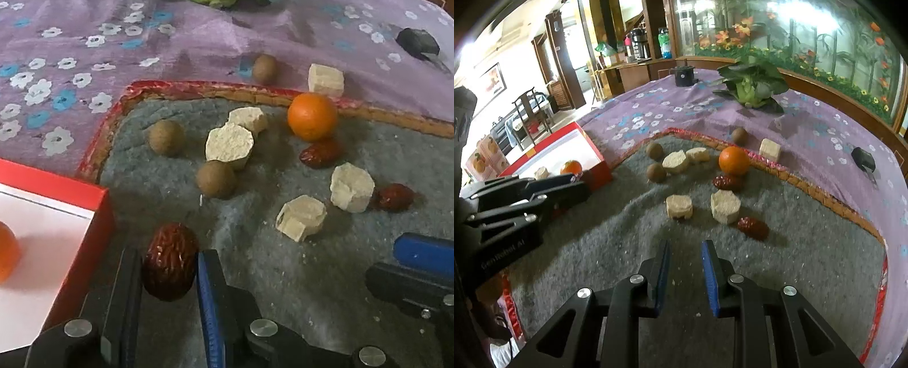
Q: distance from the purple flowered cloth seen at (33, 52) to point (74, 26) (cm)?
A: about 6.2 centimeters
Q: distance from the dark red date seen at (170, 269) to point (6, 175) (cm)?
A: about 12.3 centimeters
Q: distance from point (37, 358) to point (241, 148) (cm)?
A: about 17.1 centimeters
Q: distance from point (282, 320) to point (0, 201) (cm)?
A: about 17.2 centimeters
Q: I want the depth gap: how far behind the dark red date seen at (170, 269) is point (0, 201) (cm)?
A: about 6.0 centimeters
Q: How far does the purple flowered cloth seen at (33, 52) lie from the point of view of this shot (cm)?
A: about 29.4 centimeters
Q: How far away from the viewer does point (37, 358) sit (cm)?
A: about 6.3 centimeters
Q: Check which of point (306, 51) and point (282, 320) is farther from the camera.
A: point (306, 51)
